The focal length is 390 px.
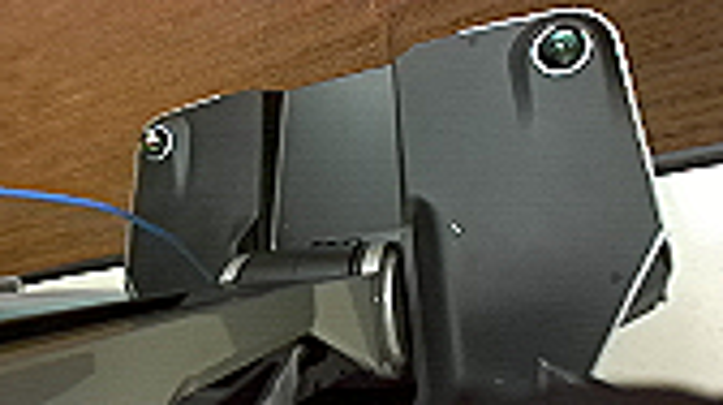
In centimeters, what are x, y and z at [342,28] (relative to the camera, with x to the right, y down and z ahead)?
(-3.7, -34.9, 77.6)

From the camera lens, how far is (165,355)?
0.524ft

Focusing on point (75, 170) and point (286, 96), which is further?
point (75, 170)

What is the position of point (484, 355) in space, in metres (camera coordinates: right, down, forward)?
(0.117, 0.145, 0.367)

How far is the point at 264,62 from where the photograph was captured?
2.725ft

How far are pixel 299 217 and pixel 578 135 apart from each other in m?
0.330

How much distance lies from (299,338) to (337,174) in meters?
0.279

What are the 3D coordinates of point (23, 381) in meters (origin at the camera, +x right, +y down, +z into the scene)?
(-0.104, 0.055, 0.120)

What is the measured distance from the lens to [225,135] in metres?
0.544

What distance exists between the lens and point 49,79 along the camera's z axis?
1067 millimetres

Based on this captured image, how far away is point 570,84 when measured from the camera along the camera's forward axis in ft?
1.283

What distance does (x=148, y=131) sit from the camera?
56.8 cm

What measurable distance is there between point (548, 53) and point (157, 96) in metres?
0.862

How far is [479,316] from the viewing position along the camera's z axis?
376 millimetres

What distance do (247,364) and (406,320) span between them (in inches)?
6.87

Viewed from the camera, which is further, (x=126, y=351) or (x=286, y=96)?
(x=286, y=96)

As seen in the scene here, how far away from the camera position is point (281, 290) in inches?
8.65

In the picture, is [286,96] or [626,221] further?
[286,96]

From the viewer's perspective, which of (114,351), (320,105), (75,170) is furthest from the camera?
(75,170)

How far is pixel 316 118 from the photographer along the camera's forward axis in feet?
1.762

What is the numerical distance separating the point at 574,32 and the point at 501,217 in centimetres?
19.8

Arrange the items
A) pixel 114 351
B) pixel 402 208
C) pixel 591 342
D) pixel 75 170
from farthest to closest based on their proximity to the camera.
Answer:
pixel 75 170, pixel 402 208, pixel 591 342, pixel 114 351

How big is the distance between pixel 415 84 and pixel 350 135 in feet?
0.354
